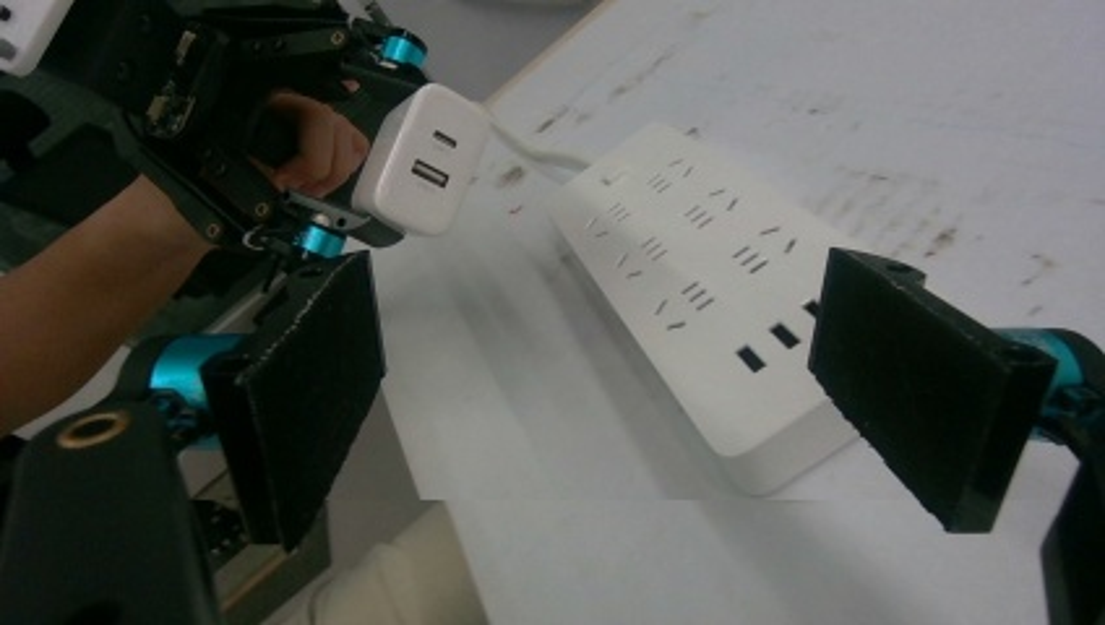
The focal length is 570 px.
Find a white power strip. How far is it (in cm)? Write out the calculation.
Location: (704, 253)
Edge pixels: (648, 353), (828, 228)
Size in pixels = sqrt((828 - 648)**2 + (353 - 228)**2) = 219 px
Actual size ~ 8.4 cm
Depth = focal length * actual size / size in pixels = 570 * 8.4 / 219 = 21.9 cm
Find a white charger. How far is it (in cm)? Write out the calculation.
Location: (431, 136)
Edge pixels: (393, 224), (454, 92)
Size in pixels = sqrt((454 - 393)**2 + (224 - 92)**2) = 145 px
Actual size ~ 4.8 cm
Depth = focal length * actual size / size in pixels = 570 * 4.8 / 145 = 18.9 cm
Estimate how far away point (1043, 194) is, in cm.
21.1
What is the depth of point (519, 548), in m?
0.233
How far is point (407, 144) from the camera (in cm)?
17.8
